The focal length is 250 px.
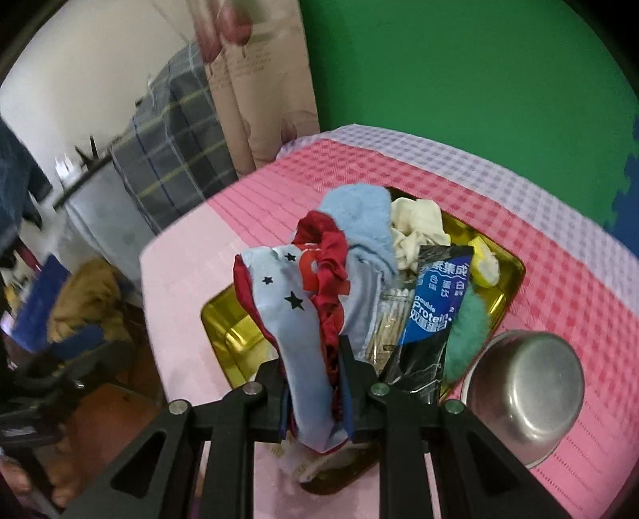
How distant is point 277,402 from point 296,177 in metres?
0.387

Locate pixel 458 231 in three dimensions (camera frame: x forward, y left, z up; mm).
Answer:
(205, -139, 39)

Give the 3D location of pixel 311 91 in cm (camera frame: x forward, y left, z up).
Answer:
(50.5, 0.7, 46.7)

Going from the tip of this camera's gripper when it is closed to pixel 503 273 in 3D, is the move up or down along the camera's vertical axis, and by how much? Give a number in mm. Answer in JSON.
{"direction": "up", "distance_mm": 36}

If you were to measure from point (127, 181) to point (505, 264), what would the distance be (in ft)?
3.108

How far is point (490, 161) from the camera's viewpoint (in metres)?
0.350

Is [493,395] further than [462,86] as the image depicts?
No

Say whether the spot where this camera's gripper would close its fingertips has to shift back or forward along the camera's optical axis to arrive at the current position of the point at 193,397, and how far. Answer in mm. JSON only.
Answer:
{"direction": "forward", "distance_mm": 58}

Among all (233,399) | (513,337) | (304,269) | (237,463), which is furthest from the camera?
(513,337)

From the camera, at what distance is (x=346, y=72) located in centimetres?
47.7

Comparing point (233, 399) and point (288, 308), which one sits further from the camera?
point (288, 308)

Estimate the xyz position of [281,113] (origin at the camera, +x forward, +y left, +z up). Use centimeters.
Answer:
(51.6, 8.2, 39.8)

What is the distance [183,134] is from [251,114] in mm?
321

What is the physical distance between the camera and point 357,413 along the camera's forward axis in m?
0.068

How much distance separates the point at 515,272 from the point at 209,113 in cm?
89.6

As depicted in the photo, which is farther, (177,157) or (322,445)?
(177,157)

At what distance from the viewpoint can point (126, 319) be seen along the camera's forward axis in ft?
2.151

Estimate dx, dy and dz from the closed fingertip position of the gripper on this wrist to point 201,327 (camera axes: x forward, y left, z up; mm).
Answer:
(108, 122, -23)

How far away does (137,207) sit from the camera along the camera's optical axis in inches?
26.29

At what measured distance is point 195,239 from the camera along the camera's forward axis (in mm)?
346

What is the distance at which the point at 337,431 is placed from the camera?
88 mm

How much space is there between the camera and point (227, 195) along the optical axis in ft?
1.362

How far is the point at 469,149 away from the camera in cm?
37.6

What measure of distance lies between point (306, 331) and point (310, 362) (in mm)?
12

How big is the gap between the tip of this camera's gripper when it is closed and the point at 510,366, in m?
0.163

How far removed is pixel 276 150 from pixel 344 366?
0.607m

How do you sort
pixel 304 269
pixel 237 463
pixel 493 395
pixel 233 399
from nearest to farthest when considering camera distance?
pixel 237 463 < pixel 233 399 < pixel 304 269 < pixel 493 395
